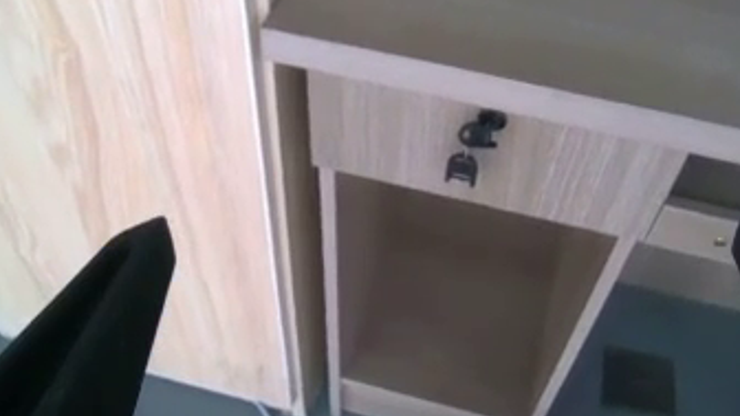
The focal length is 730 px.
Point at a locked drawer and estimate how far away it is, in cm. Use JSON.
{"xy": [562, 174], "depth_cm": 55.2}
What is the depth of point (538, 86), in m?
0.479
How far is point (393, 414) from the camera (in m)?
1.004
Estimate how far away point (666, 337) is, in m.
1.140
